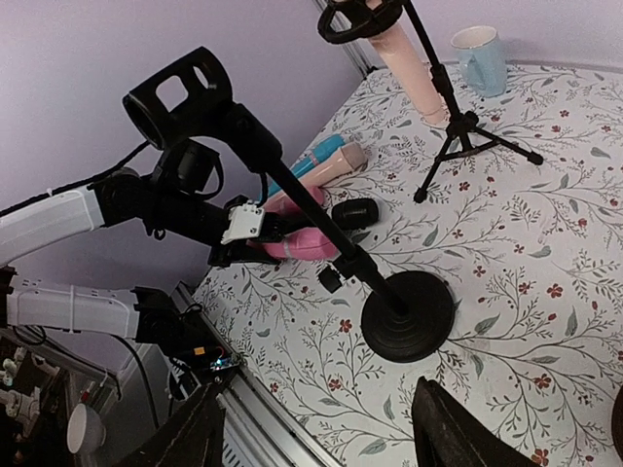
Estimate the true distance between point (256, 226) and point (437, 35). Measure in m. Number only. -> 0.584
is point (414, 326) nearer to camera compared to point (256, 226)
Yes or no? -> yes
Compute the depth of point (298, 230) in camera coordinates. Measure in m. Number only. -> 0.489
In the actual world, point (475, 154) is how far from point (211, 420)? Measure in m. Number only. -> 0.467
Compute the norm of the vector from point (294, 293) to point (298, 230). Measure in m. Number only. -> 0.096
